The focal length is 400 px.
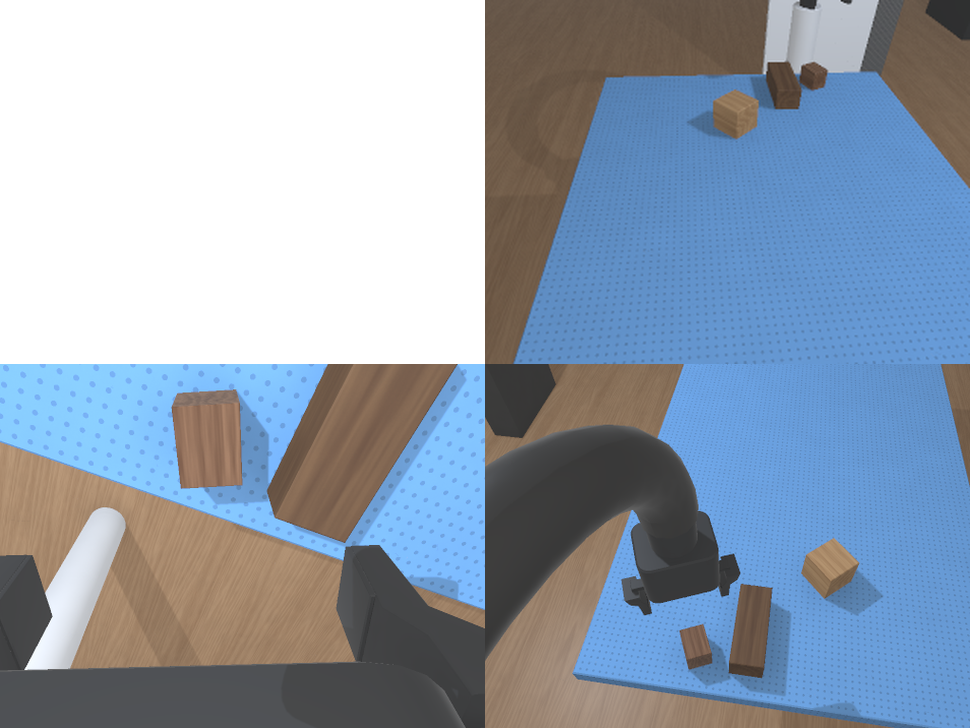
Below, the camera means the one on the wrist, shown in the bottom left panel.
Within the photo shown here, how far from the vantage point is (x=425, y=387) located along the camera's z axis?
21.0 centimetres

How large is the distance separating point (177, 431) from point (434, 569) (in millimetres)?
229

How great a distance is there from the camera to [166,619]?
1168mm

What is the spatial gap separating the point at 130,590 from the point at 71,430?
90.1 centimetres

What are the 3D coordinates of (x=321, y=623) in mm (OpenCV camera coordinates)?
(232, 227, 1209)

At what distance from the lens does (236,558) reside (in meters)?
1.077

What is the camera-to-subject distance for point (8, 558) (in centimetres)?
10.1

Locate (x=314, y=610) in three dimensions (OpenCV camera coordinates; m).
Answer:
(0.206, 0.187, 1.184)

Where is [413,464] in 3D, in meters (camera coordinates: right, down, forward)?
(0.114, -0.055, 0.278)

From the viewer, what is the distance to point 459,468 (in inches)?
11.10

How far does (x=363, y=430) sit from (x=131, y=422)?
139mm

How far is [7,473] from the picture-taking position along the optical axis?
3.011 ft

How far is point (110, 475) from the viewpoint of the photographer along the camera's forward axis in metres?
0.268

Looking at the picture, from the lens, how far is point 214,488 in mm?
278

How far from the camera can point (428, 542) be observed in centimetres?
31.1
